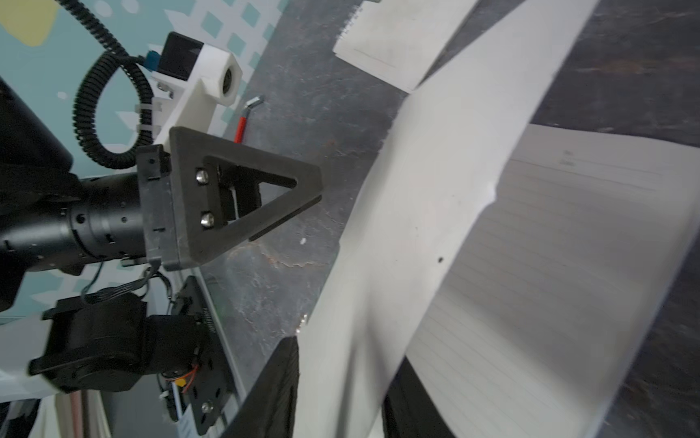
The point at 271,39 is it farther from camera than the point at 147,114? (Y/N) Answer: Y.
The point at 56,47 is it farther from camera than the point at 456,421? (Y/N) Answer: Y.
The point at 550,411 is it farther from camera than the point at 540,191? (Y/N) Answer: N.
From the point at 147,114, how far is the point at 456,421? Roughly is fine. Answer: 28 centimeters.
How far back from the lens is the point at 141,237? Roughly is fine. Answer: 17 centimeters.
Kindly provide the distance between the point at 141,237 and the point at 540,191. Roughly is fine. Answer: 26 centimeters.
